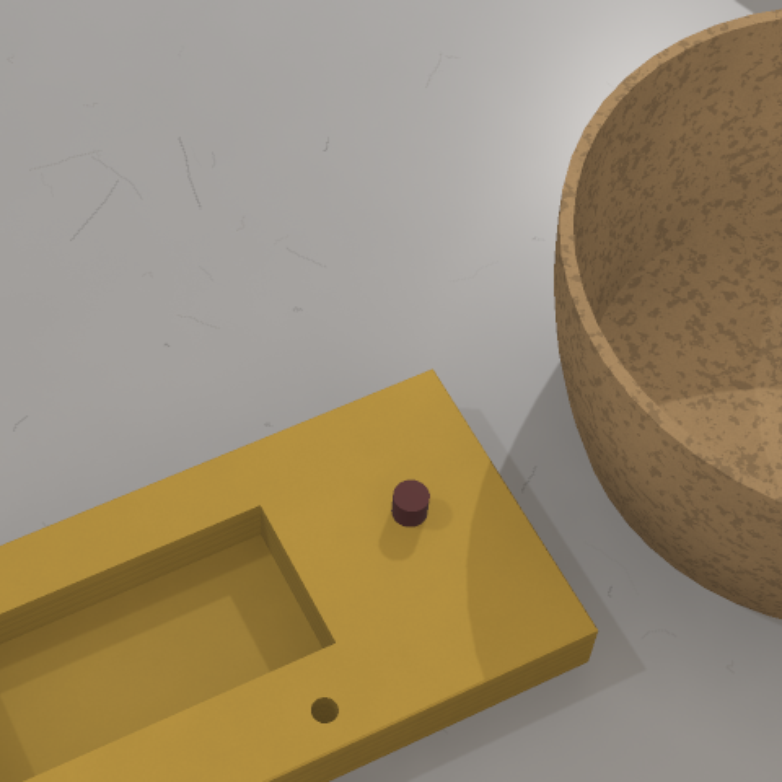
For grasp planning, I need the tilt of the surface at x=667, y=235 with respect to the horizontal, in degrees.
72°
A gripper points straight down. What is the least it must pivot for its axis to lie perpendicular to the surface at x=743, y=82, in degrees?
83°
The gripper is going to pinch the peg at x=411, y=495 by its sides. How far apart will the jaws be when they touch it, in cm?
1 centimetre
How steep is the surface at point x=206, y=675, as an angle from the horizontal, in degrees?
0°
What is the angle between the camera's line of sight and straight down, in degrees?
33°
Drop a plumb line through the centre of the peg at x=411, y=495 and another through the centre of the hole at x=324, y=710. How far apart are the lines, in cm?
6 centimetres
